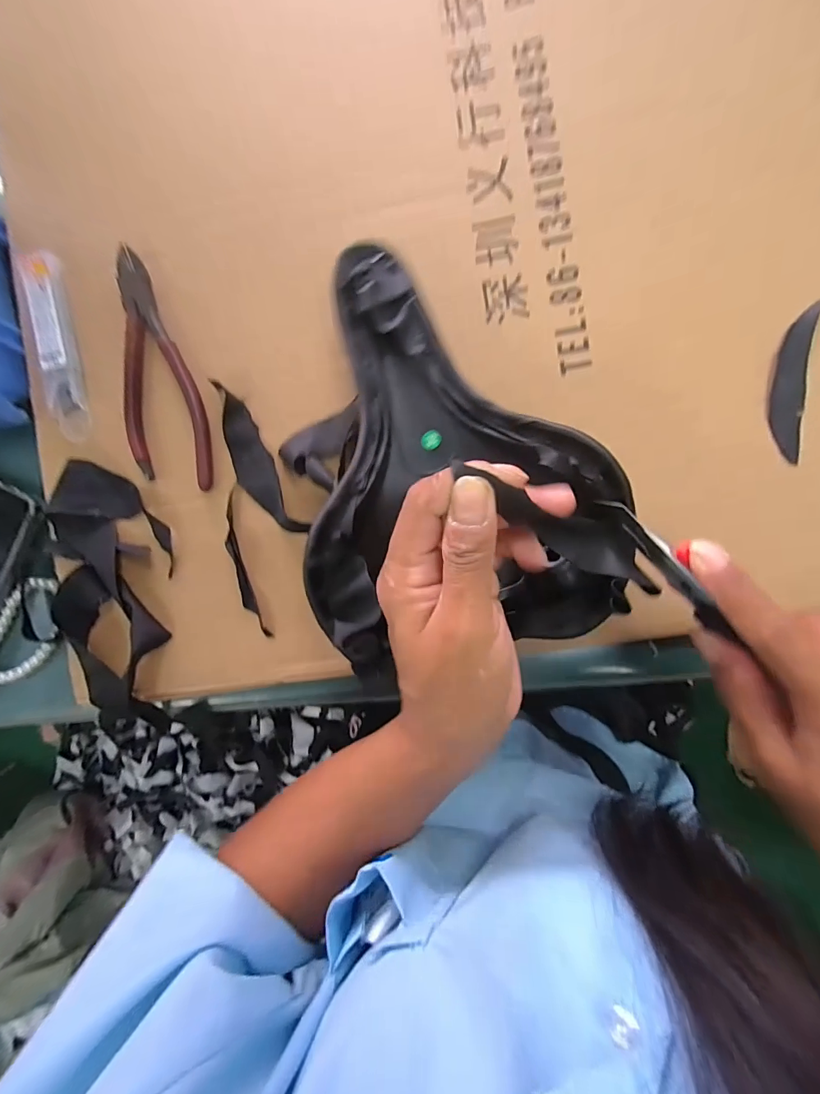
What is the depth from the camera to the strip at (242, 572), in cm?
28.5
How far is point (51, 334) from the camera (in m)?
0.29
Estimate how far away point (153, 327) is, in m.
0.28
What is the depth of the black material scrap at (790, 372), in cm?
25.7
